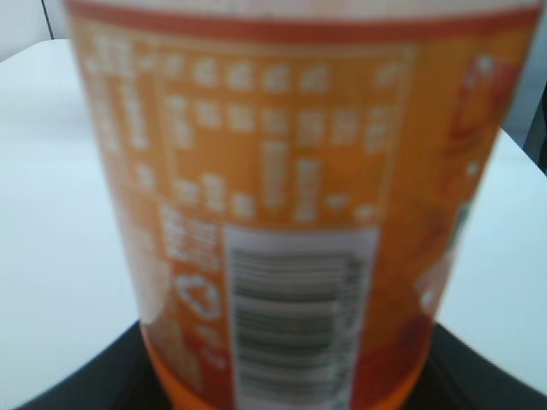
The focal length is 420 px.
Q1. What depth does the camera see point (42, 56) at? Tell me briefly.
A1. About 50.7 cm.

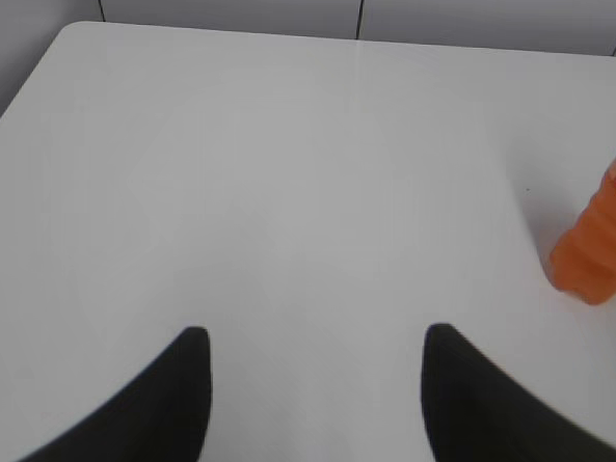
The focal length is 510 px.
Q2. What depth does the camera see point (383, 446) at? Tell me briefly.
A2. About 32.3 cm.

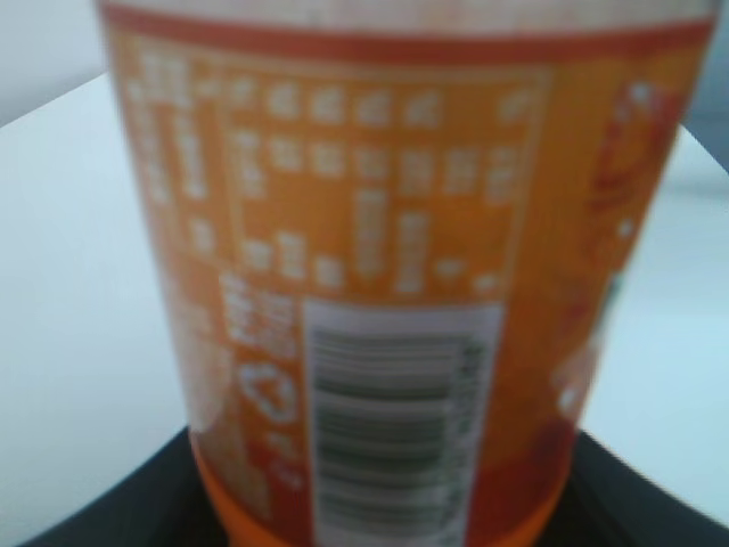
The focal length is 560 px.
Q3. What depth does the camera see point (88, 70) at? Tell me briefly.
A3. About 52.0 cm.

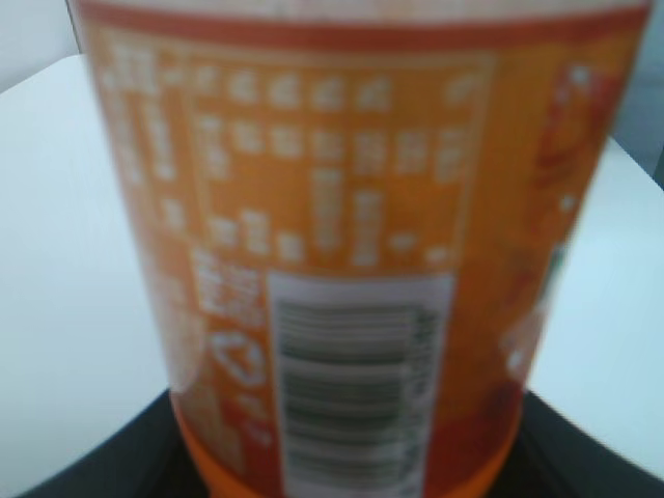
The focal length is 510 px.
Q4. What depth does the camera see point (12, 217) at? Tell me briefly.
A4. About 30.9 cm.

